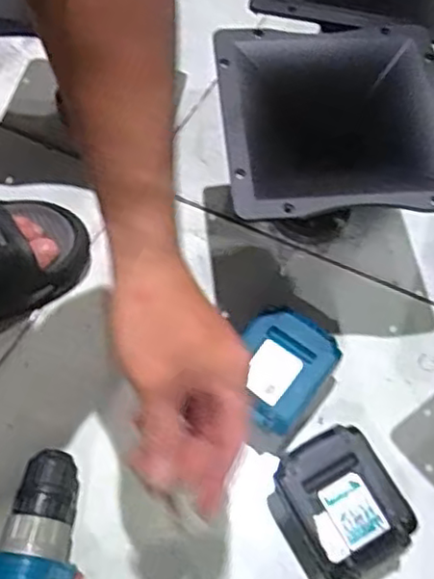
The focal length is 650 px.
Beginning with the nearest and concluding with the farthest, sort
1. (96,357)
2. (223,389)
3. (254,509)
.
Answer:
(223,389) < (254,509) < (96,357)

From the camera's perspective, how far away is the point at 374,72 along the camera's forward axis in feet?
1.789

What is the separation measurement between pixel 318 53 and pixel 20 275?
12.69 inches

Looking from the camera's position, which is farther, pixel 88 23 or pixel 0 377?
pixel 0 377

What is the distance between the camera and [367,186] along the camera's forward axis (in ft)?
1.575

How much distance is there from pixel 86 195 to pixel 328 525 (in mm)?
394

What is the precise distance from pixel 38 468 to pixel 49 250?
0.197 metres

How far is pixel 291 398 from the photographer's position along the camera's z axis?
0.510m

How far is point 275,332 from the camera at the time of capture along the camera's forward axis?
0.531m

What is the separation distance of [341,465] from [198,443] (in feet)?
0.533

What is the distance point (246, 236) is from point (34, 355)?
0.229 metres

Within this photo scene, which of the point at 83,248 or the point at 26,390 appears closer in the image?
the point at 26,390

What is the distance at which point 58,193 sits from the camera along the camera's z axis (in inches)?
26.34

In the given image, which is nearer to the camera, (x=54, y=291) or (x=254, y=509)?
(x=254, y=509)

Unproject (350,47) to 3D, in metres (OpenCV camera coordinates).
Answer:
(0.116, -0.211, 0.548)

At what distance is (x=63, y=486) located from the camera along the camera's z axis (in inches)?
19.24

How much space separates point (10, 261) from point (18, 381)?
0.104 meters

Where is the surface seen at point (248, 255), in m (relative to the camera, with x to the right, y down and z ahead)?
(0.031, -0.034, 0.627)

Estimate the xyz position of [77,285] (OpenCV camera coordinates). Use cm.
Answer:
(-13.2, -0.5, 61.3)

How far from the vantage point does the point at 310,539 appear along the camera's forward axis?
1.520ft

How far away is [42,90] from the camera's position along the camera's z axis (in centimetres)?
74.7

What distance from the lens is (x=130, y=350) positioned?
35.1cm

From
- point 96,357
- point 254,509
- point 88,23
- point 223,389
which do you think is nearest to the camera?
point 88,23
